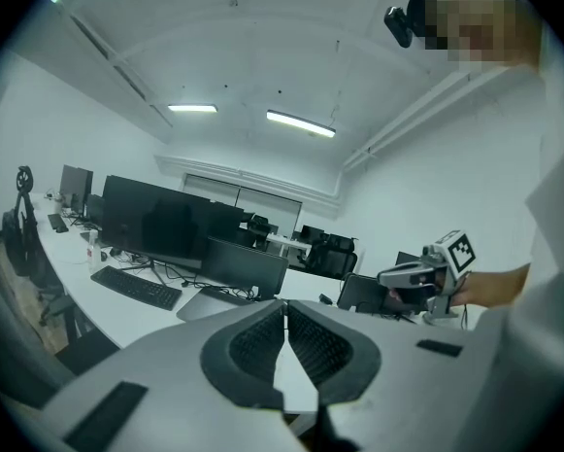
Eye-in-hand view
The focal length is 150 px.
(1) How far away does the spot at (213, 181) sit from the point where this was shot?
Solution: roughly 3.869 meters
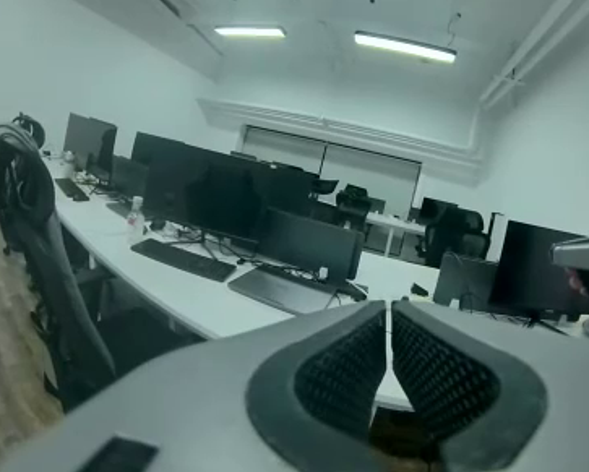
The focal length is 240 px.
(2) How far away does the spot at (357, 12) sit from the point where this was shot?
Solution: roughly 2.265 meters
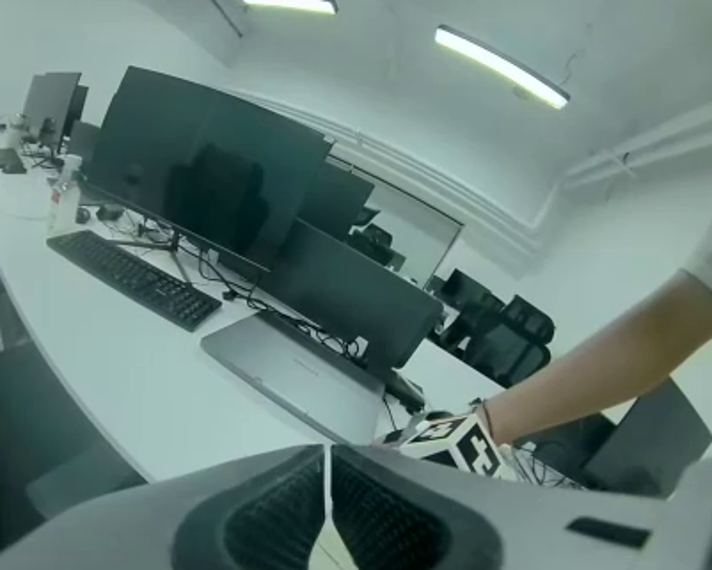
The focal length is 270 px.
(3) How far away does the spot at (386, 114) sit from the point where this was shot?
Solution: roughly 3.226 meters
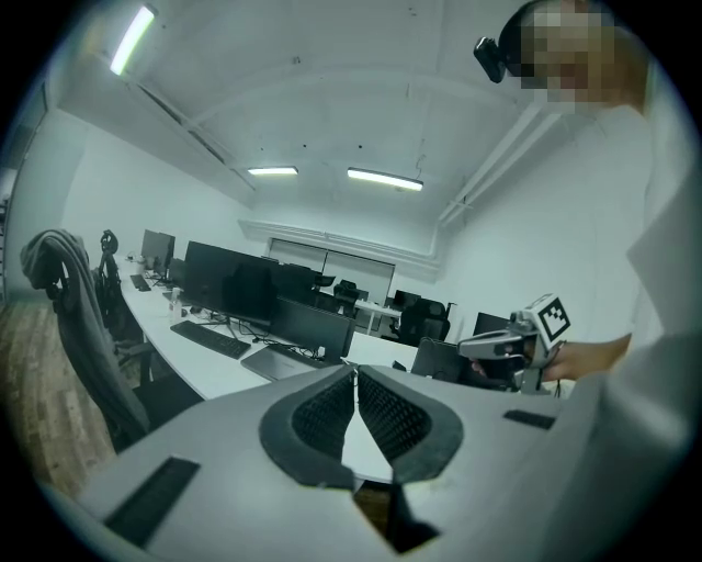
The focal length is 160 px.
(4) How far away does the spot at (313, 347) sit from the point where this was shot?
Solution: roughly 0.920 meters
